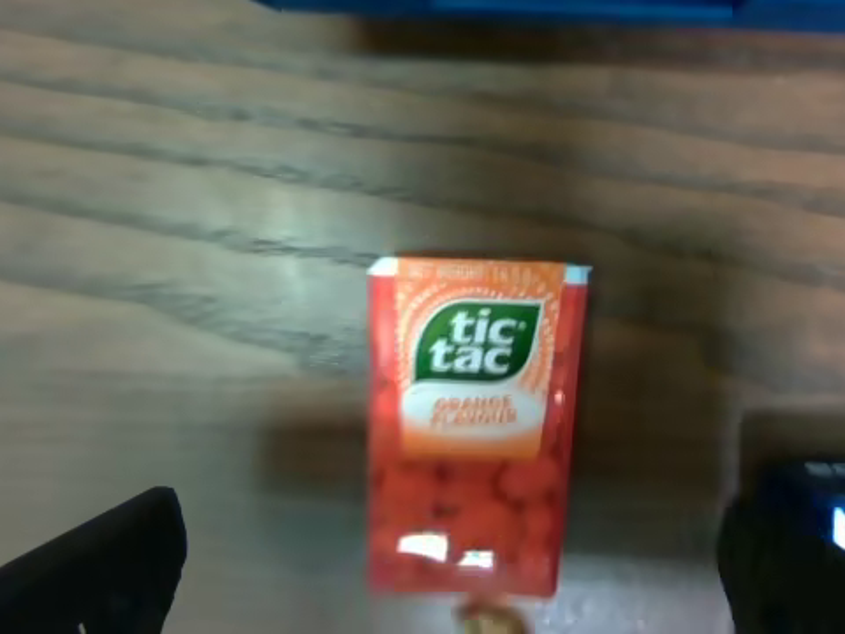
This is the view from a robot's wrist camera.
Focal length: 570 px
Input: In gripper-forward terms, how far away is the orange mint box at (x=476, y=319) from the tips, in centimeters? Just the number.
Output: 2.2
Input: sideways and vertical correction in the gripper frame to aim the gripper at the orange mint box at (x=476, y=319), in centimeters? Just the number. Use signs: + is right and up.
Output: [0.5, 2.9]
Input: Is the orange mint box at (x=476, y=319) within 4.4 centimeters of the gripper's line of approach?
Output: Yes.
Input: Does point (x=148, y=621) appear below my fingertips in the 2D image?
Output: Yes.
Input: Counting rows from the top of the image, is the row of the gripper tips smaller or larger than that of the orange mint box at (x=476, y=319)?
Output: Larger.
